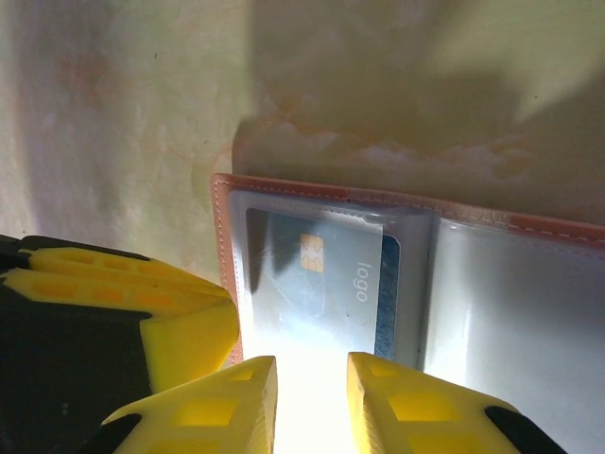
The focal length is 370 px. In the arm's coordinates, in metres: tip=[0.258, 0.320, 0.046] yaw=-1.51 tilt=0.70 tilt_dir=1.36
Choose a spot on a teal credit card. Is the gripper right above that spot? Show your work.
Teal credit card: at (318, 280)
Where the gripper would land: (349, 341)
Offset right in the image: about -0.011 m
Offset up in the image: about 0.017 m
Image right, in the arm's axes = (cos(yaw), sin(yaw)) = (cos(-1.51), sin(-1.51)) = (0.061, -0.998)
Image up, in the arm's axes = (-sin(yaw), cos(yaw)) = (0.998, 0.061)
Move = offset right * image right + offset up * image up = -0.011 * (0.061, -0.998) + 0.017 * (0.998, 0.061) = (0.016, 0.012) m
Goal = tip + move = (0.258, 0.320) + (0.016, 0.012) = (0.274, 0.332) m
Length of the move = sqrt(0.016^2 + 0.012^2) = 0.02000 m
Lined up (within 0.02 m)? 0.02000 >= 0.02, so no
